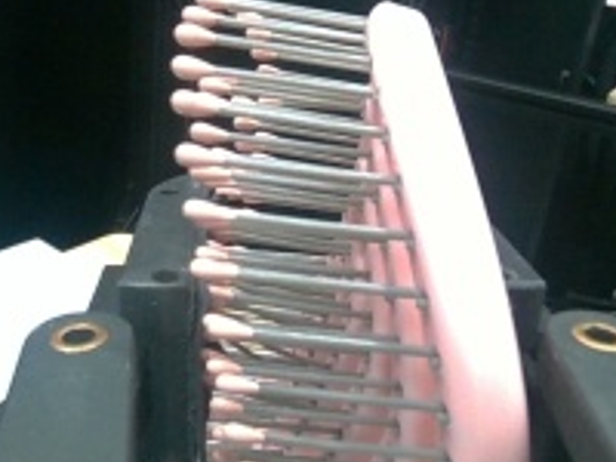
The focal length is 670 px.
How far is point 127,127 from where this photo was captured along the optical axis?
147.7 cm

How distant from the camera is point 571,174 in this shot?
5.175ft

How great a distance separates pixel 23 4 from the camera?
3.832 ft

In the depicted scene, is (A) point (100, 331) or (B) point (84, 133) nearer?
(A) point (100, 331)

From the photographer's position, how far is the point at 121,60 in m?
1.39

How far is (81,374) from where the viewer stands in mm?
64

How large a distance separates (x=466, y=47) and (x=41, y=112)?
1.12 metres

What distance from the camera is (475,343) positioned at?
70mm

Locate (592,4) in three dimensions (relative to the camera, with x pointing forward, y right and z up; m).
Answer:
(1.371, 0.567, 0.456)

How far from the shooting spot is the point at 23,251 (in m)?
0.55

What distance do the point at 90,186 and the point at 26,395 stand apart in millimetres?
1471

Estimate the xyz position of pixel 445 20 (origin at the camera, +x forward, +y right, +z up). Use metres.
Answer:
(1.821, 0.366, 0.573)

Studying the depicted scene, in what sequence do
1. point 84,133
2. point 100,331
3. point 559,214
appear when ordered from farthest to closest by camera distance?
point 559,214
point 84,133
point 100,331

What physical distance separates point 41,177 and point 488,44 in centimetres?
113.2

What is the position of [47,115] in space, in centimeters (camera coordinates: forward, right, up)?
(129.8, -52.7, 23.3)

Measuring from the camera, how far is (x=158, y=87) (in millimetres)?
1400

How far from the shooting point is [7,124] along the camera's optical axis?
4.035 ft

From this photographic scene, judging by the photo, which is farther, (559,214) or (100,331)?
(559,214)

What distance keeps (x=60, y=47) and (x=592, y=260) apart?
1.25m

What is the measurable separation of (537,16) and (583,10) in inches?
5.85

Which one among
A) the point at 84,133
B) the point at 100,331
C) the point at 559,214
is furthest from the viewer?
the point at 559,214

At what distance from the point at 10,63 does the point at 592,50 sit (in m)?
1.16
